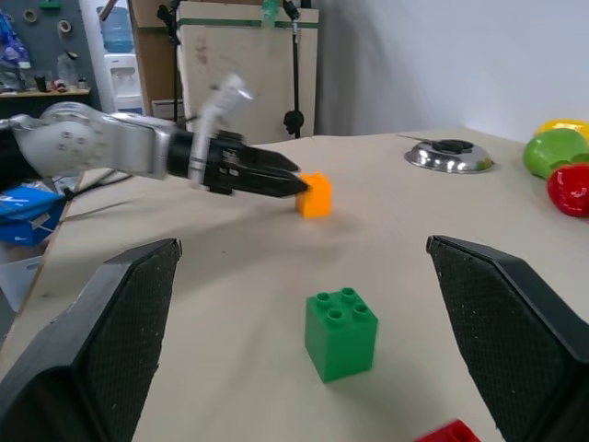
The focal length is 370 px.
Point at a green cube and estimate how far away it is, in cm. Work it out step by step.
Pixel: (340, 334)
Endpoints: (329, 292), (354, 374)
Size in pixels = √((354 - 329)² + (374 - 292)²) = 86 px
True size ≈ 4.9 cm
Distance = focal length · true size / size in pixels = 370 · 4.9 / 86 = 21.1 cm
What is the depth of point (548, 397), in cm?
5.9
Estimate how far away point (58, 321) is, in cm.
6.2
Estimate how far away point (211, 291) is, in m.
0.281
